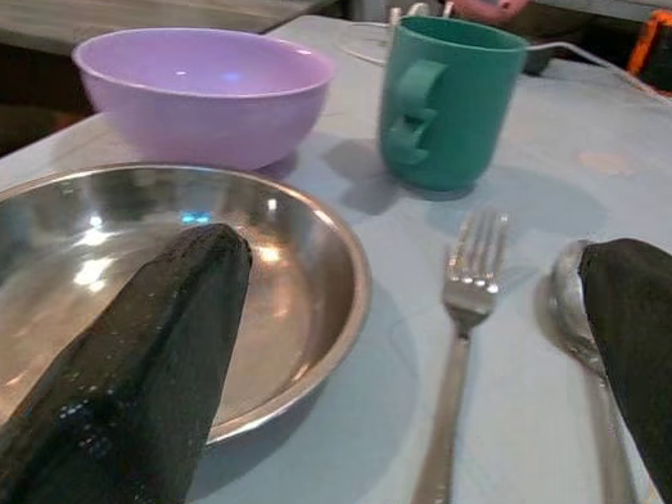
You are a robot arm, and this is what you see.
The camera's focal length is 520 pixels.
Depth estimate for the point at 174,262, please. I'd estimate 7.9 cm.
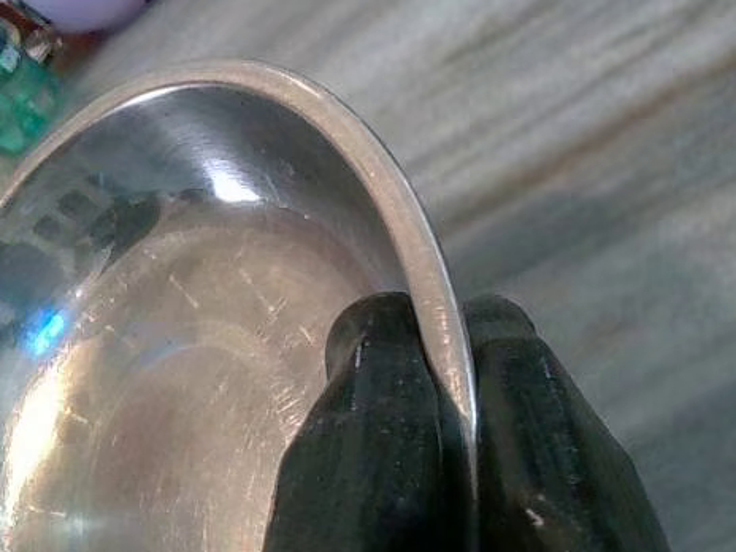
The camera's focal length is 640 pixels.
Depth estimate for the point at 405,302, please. I'd estimate 8.4 cm.
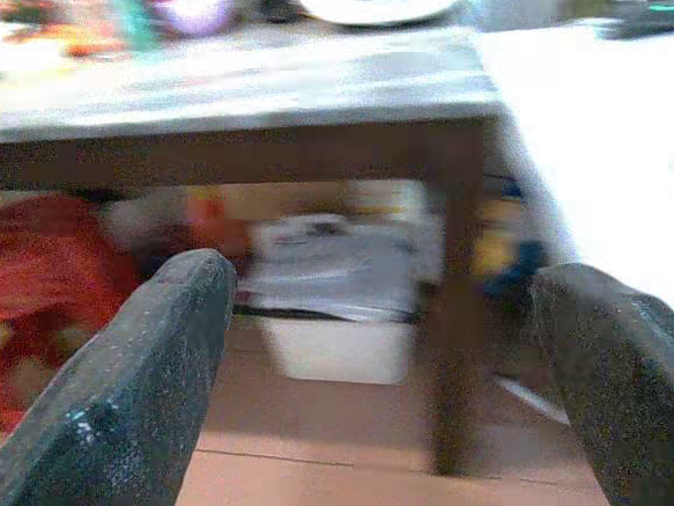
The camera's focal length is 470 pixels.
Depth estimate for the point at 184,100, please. I'd estimate 51.3 cm.
